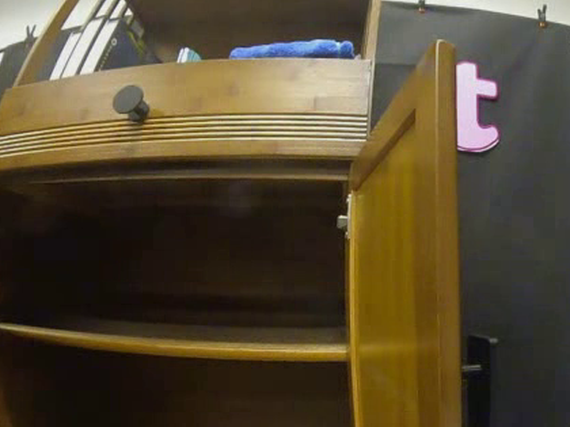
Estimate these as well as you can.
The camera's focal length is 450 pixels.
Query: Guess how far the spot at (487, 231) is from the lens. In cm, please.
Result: 99.2 cm
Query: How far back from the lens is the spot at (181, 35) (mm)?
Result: 994 mm
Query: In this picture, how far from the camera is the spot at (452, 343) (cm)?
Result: 18.5 cm
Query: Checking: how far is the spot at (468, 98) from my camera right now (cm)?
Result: 107.1 cm
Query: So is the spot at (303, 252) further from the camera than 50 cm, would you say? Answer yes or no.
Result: yes
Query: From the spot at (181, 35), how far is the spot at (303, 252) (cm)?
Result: 68.6 cm
